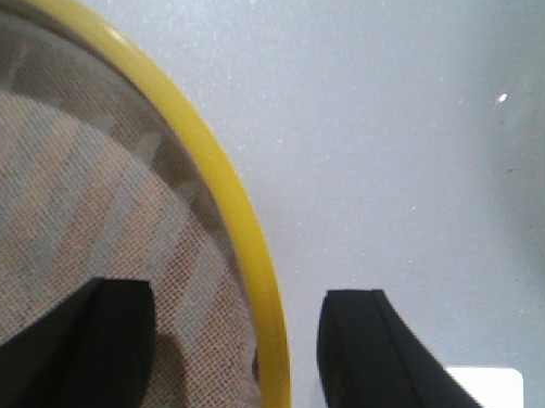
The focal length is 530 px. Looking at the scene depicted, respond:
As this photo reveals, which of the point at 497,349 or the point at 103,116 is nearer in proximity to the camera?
the point at 103,116

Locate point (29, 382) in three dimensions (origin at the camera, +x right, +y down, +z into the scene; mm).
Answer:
(-34, 25, 74)

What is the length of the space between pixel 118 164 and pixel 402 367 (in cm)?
10.8

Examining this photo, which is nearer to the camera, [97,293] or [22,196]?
[97,293]

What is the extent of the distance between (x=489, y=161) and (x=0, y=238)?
166 millimetres

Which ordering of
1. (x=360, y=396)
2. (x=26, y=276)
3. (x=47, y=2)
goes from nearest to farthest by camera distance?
(x=360, y=396) → (x=47, y=2) → (x=26, y=276)

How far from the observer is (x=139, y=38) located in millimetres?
189

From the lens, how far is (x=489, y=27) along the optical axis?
0.649 feet

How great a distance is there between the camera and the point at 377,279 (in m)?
0.188

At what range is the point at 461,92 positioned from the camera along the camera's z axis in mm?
195

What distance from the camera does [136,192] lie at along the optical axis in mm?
162

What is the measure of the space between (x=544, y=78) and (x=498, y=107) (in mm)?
20

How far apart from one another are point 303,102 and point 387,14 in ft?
0.146

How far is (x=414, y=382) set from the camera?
0.085 metres

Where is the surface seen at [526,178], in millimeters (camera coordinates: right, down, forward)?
(89, -9, 194)

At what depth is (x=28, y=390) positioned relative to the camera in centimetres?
7.3

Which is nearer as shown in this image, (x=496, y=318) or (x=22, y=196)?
(x=22, y=196)

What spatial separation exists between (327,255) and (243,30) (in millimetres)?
86

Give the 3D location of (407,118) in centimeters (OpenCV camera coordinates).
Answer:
(4.8, -3.0, 19.3)

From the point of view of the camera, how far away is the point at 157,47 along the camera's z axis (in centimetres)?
18.9

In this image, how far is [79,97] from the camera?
0.160m

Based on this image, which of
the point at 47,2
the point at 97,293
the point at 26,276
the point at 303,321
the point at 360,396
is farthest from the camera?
the point at 303,321

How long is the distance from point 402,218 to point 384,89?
4.7 cm
